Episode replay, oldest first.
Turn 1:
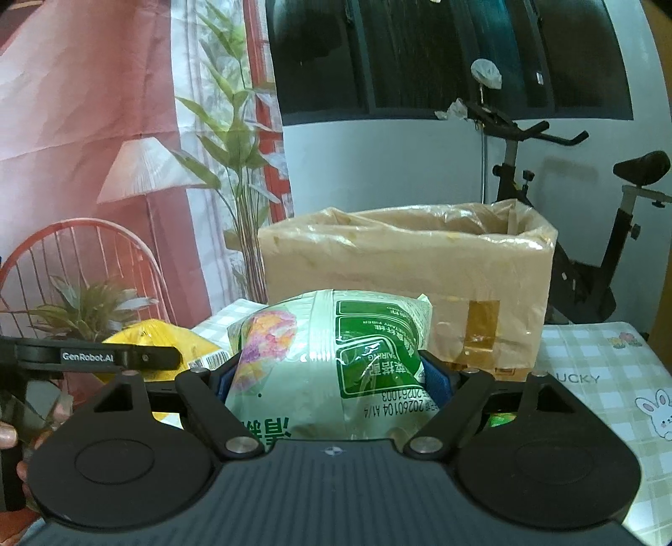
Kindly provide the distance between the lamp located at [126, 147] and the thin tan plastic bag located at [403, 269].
about 58.4 centimeters
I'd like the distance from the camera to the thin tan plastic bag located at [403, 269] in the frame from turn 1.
about 26.8 centimeters
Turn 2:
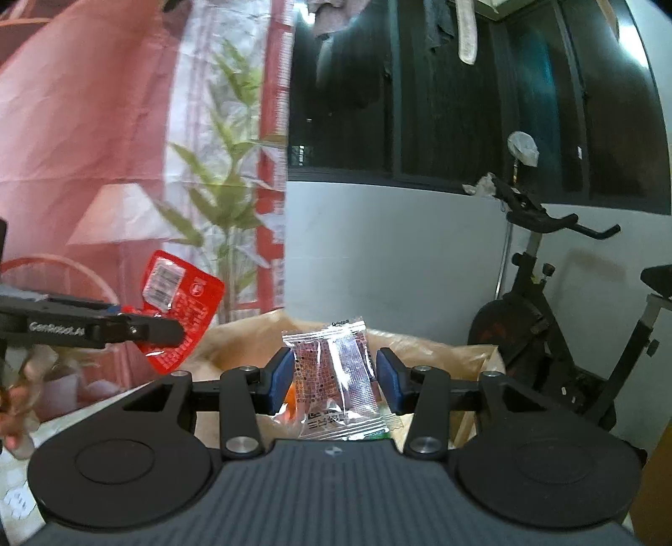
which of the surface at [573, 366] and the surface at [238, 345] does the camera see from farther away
the surface at [573, 366]
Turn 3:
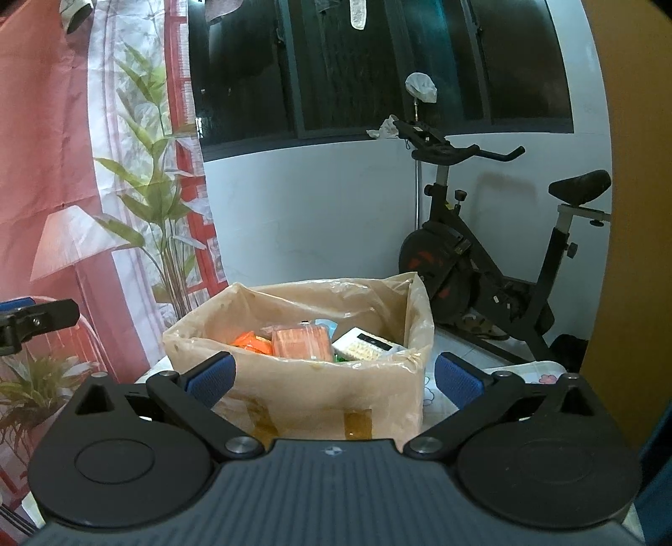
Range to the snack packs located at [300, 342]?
about 40.7 centimeters
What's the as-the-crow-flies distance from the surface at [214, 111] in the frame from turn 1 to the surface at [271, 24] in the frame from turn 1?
about 94.8 centimeters
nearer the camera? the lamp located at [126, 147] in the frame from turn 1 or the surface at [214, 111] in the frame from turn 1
the lamp located at [126, 147] in the frame from turn 1
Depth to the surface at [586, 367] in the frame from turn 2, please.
about 95.9 centimeters
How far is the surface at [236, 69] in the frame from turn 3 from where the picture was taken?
about 122.0 centimeters
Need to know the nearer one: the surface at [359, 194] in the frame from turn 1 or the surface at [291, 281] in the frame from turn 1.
the surface at [291, 281] in the frame from turn 1
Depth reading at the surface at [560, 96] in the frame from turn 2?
about 114.9 centimeters
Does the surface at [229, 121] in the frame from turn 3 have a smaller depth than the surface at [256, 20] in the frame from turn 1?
no
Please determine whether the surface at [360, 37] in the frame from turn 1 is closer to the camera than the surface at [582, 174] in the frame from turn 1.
no
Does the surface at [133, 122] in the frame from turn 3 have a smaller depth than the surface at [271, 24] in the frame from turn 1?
yes
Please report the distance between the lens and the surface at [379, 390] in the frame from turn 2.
about 13.1 centimeters
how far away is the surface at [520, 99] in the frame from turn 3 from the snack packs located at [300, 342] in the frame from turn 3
about 144.0 centimeters
